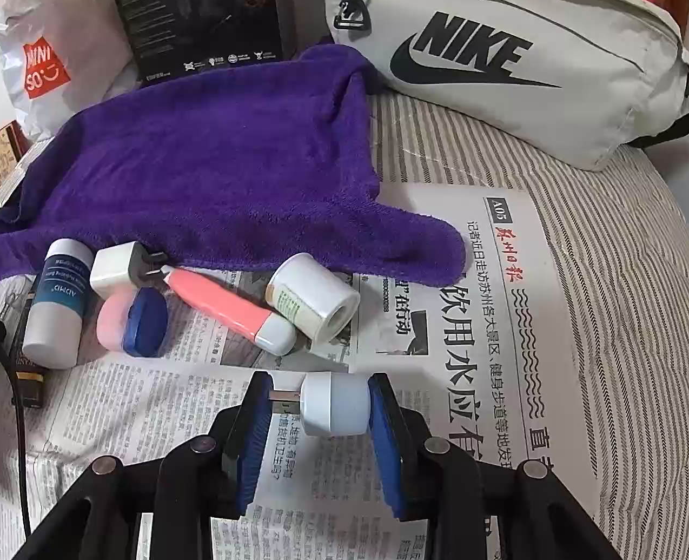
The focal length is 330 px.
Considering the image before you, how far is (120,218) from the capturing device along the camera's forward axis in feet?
0.499

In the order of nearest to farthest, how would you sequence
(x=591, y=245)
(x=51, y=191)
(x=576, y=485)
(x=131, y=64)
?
(x=576, y=485)
(x=591, y=245)
(x=51, y=191)
(x=131, y=64)

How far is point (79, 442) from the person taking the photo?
114 mm

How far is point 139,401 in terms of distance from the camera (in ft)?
0.432

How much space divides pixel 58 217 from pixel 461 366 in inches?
12.72

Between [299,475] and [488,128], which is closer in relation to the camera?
[299,475]

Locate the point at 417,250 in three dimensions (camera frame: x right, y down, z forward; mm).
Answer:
(34, -14, 151)

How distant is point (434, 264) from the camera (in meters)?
0.157

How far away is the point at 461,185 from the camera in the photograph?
0.203 metres

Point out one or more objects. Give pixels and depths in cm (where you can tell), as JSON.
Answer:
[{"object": "small white USB plug", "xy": [333, 406], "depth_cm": 10.2}, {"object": "striped bedsheet", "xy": [638, 308]}, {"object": "white charger", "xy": [119, 270], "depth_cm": 14.6}, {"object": "pink tube", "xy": [227, 308], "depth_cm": 14.9}, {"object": "white jar", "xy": [314, 297], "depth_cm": 13.4}, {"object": "Nike bag", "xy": [503, 43], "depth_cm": 18.8}]

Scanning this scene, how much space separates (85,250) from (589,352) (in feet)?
0.983

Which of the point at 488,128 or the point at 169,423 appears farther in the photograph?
the point at 488,128

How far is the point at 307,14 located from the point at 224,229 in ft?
1.319

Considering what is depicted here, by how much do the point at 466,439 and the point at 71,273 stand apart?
22.4 centimetres

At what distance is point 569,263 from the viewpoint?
175 millimetres

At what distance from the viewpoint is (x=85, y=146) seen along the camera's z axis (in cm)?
26.6

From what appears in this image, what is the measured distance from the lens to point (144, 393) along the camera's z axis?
0.134 m

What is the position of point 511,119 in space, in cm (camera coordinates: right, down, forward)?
(14.4, -13.7, 23.5)
